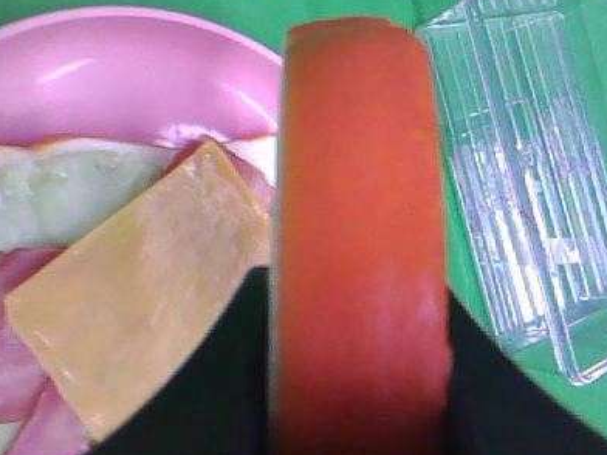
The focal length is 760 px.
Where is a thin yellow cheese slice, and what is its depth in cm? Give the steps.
Location: (115, 314)
Edges: (48, 371), (260, 207)
Span in the image = √((260 − 48)² + (371 − 207)²) = 268 px
Real span ≈ 8.7 cm
Depth = focal length × real span ÷ span in the image = 760 × 8.7 ÷ 268 = 24.7 cm
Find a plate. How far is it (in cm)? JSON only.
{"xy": [115, 71], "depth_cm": 28.6}
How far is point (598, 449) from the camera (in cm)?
7.0
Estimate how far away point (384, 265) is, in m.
0.084
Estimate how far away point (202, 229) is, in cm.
26.6
